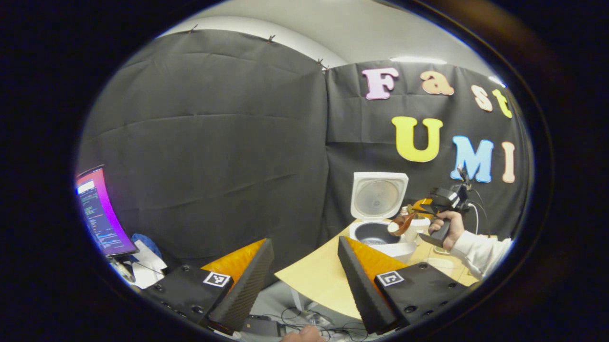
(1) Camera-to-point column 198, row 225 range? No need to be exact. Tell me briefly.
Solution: Roughly 57 cm from the viewpoint.
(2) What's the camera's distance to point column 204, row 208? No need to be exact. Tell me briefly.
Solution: It's about 60 cm away.
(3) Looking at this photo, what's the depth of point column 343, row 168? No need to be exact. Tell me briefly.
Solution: The depth is 123 cm.
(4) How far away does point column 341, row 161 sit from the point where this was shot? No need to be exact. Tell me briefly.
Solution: Looks like 124 cm.
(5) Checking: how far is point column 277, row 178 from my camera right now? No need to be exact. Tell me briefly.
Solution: Depth: 94 cm.
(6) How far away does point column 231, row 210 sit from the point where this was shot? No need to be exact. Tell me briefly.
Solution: About 72 cm.
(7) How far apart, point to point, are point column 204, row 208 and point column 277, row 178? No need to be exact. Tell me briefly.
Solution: Looks like 49 cm.
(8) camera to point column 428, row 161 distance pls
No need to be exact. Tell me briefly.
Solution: 78 cm from the camera.
